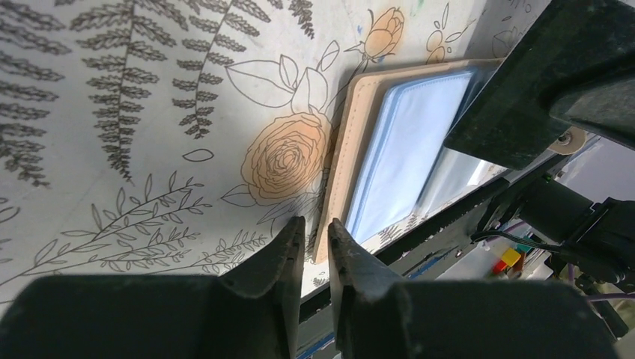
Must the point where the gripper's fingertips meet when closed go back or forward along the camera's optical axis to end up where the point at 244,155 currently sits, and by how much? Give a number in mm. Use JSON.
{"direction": "back", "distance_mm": 40}

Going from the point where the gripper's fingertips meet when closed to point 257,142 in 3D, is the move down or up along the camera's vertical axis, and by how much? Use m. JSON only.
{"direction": "up", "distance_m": 0.032}

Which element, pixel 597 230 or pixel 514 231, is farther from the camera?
pixel 514 231

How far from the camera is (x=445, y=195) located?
23.5 centimetres

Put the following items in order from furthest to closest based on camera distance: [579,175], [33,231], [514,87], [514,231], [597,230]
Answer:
1. [579,175]
2. [514,231]
3. [597,230]
4. [514,87]
5. [33,231]

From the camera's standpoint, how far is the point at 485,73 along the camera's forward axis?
171 mm

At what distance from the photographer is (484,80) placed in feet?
0.568

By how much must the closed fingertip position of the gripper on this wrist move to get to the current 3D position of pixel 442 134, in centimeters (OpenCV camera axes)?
(6.9, -4.5, 2.5)

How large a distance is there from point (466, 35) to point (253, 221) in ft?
0.417

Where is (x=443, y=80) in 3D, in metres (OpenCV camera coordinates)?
(0.056, -0.046, 0.143)

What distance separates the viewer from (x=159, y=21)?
72 mm

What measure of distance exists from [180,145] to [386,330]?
0.250 feet

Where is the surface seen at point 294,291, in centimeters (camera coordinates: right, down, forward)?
(-0.8, 3.6, 10.5)

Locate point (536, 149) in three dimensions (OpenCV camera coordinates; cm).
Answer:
(12.0, -1.8, 17.6)

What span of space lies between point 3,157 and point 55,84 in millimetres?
20

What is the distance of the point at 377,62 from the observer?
12.1 cm

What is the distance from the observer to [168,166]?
0.308 ft

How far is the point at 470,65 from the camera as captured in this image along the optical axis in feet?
0.520

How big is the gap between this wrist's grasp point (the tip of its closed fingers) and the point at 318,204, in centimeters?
0.9

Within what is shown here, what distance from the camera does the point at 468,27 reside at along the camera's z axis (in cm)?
14.4

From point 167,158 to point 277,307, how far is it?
0.178 feet

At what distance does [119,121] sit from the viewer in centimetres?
7.9

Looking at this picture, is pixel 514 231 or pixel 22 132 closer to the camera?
pixel 22 132

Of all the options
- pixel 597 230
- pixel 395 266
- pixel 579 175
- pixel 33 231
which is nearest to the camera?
pixel 33 231

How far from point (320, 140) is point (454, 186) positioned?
0.150 m

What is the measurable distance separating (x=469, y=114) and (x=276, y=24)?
11.7 cm
